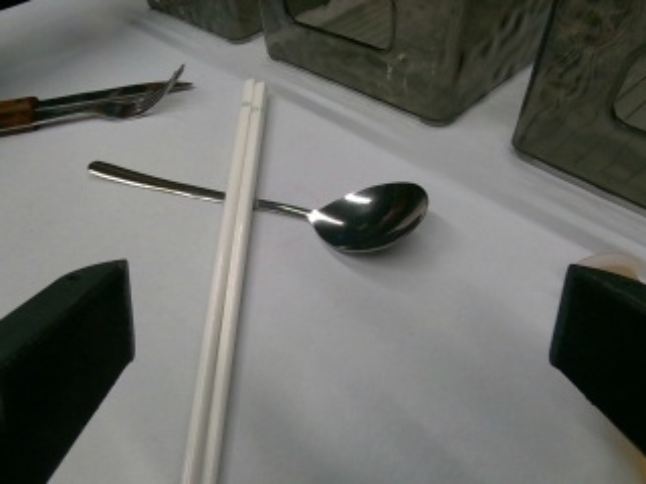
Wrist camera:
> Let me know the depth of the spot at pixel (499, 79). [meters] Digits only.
0.246
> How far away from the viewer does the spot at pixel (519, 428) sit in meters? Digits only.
0.130
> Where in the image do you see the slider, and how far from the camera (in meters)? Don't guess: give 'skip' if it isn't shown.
skip
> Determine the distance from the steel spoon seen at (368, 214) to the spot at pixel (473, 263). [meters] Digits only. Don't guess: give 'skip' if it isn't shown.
0.044
